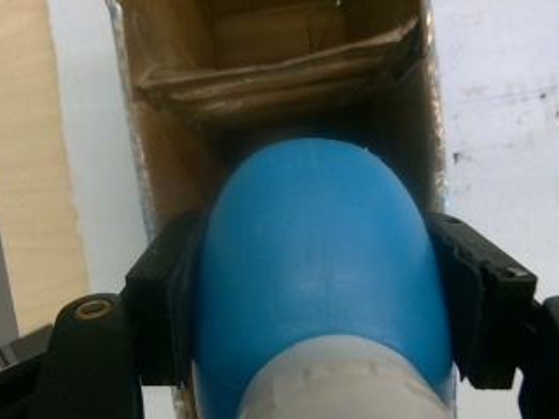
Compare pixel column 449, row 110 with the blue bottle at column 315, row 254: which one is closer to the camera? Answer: The blue bottle at column 315, row 254.
